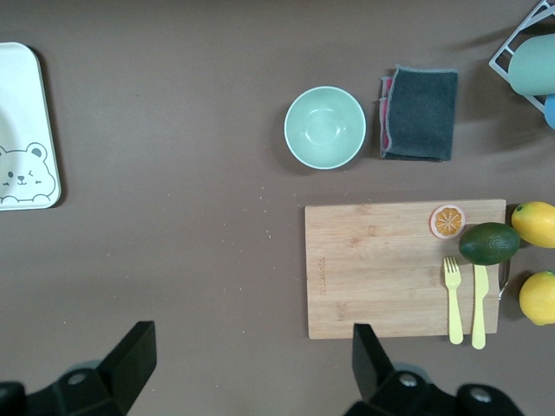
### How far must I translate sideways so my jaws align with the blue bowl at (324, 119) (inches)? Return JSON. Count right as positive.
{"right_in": 3.3}

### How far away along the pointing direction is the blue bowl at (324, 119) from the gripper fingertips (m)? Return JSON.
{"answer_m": 0.381}

